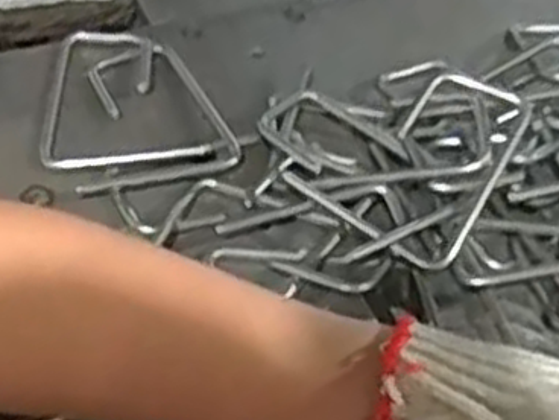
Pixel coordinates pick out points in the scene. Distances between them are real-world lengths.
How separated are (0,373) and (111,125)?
21.8 centimetres

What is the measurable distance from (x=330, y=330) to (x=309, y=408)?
0.026 metres

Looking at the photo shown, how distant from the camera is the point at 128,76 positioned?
1.843 feet

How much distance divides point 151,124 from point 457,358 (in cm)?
26.3

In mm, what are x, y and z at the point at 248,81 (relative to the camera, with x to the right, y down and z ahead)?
(-19, -70, 575)

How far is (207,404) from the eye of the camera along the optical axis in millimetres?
338

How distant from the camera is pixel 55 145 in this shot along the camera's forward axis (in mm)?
515

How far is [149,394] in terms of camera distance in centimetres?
34.3

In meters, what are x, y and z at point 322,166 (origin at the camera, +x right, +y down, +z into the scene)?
(0.019, -0.020, 0.508)

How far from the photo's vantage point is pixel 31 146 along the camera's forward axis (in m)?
0.521

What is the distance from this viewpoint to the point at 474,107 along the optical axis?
52.5cm

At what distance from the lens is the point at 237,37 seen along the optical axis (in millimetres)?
603

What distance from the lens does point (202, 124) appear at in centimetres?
54.2

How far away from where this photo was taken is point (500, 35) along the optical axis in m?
0.628

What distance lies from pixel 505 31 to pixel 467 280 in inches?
8.13

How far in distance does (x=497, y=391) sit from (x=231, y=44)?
1.091ft

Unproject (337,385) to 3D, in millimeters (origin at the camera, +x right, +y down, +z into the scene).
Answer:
(18, 56, 327)
